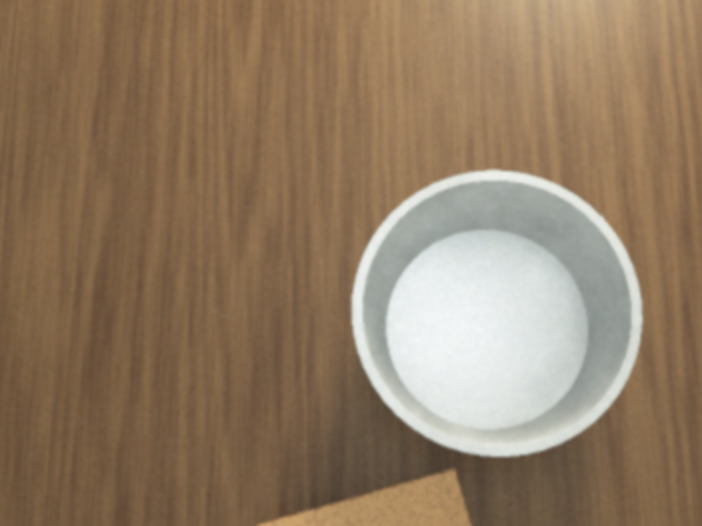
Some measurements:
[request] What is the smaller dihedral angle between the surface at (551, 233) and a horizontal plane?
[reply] About 76°.
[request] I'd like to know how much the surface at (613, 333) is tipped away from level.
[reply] About 82°.
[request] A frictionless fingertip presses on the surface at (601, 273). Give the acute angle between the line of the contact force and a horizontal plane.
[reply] About 8°.
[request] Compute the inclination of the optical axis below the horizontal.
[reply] About 76°.
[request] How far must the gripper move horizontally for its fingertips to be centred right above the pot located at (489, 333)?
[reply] About 9.9 centimetres.
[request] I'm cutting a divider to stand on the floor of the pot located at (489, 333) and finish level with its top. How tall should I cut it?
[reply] About 6.5 centimetres.
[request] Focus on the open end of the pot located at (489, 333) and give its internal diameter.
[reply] About 13.8 centimetres.
